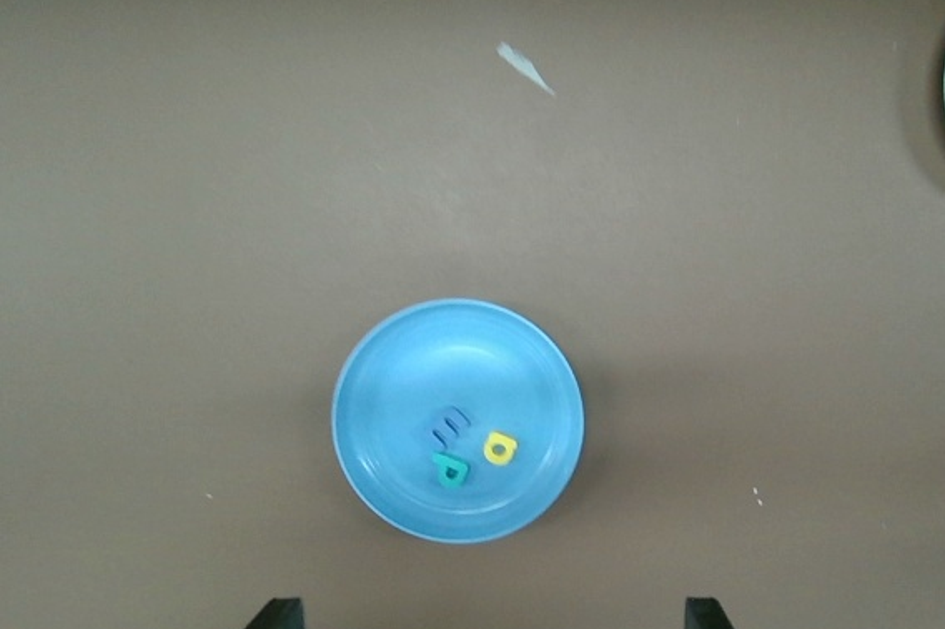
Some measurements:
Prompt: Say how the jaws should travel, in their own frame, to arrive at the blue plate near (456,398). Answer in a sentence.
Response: It needs 56 mm to the left, 6 mm up and 363 mm forward.

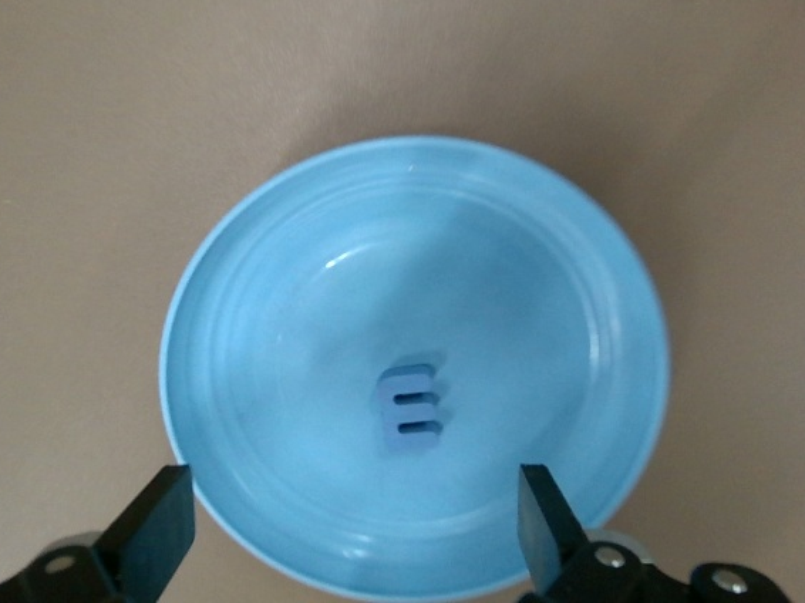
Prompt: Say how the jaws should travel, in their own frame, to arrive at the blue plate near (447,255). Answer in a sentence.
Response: It needs 32 mm to the right, 62 mm up and 61 mm forward.

